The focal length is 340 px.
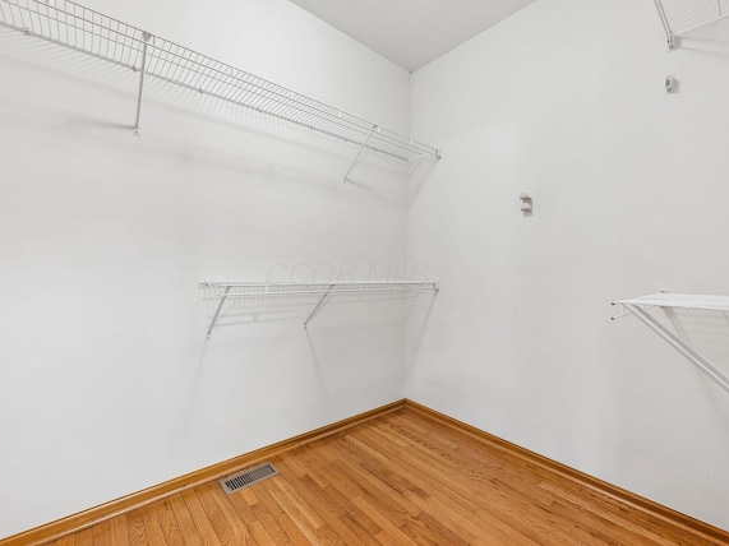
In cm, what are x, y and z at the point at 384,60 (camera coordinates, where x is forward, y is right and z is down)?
(267, 15, -165)

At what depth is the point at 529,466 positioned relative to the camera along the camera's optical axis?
6.72ft

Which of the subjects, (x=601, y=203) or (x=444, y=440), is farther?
(x=444, y=440)

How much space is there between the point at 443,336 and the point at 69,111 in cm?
248

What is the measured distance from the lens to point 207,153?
1.77m

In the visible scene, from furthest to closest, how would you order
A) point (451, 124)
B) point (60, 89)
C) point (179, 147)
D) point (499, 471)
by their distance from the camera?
point (451, 124)
point (499, 471)
point (179, 147)
point (60, 89)

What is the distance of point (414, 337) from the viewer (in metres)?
2.79

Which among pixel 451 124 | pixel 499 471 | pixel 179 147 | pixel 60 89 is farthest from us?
pixel 451 124

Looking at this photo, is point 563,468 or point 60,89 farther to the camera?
point 563,468

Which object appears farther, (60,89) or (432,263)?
(432,263)

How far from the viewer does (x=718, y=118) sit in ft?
5.02

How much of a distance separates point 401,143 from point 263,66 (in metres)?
1.18

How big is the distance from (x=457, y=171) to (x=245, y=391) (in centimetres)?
203

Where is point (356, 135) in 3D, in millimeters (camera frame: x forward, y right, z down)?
(2451, -61, -982)

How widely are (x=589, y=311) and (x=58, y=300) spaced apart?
99.8 inches

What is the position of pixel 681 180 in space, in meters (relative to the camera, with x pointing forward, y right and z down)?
(1.62, 1.42, -0.42)

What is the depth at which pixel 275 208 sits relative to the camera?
2043mm

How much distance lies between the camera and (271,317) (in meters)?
2.05

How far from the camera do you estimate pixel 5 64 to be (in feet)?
4.13

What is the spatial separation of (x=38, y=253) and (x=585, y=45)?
2.82m

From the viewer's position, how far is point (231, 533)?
1445 millimetres

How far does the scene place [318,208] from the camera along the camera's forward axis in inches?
89.1

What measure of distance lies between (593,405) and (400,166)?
2.03 meters
